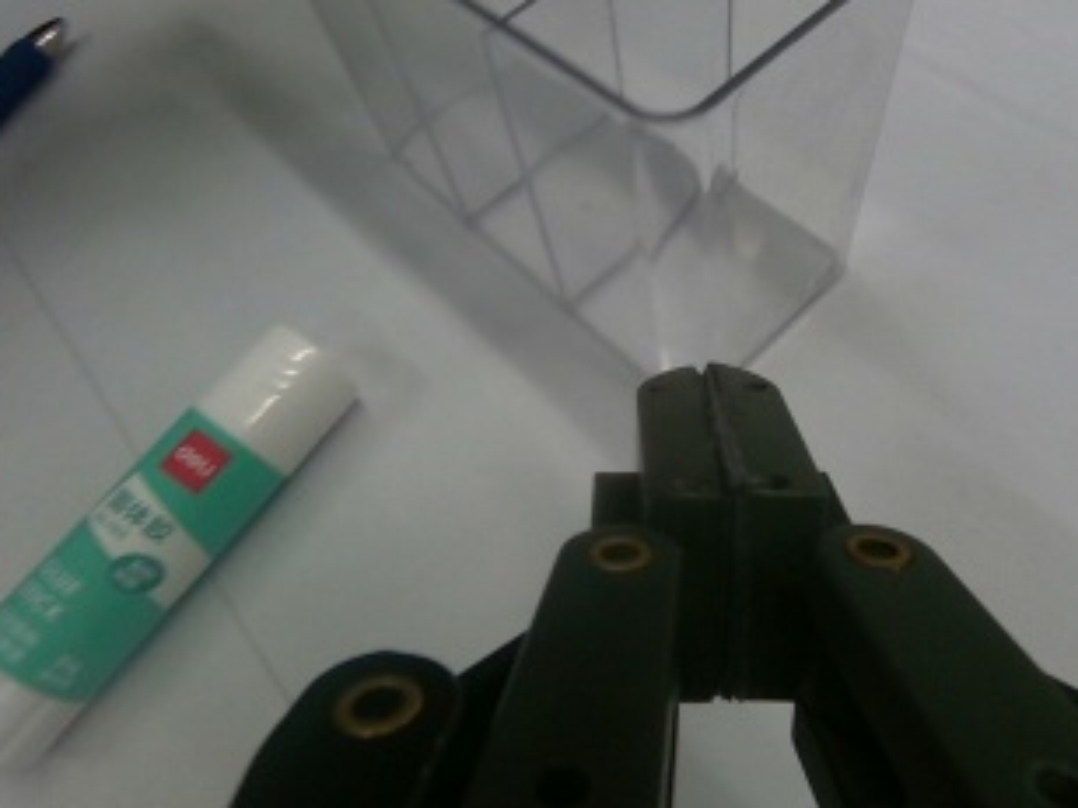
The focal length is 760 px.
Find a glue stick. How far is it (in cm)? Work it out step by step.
Position in the image: (75, 620)
Edge pixels: (91, 511), (180, 595)
Span in the image = √((180 - 91)² + (595 - 511)²) = 122 px
Real span ≈ 2.4 cm
Distance = focal length × real span / span in the image = 760 × 2.4 / 122 = 15.0 cm
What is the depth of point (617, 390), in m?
0.180
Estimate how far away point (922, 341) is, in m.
0.178
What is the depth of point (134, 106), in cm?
24.7
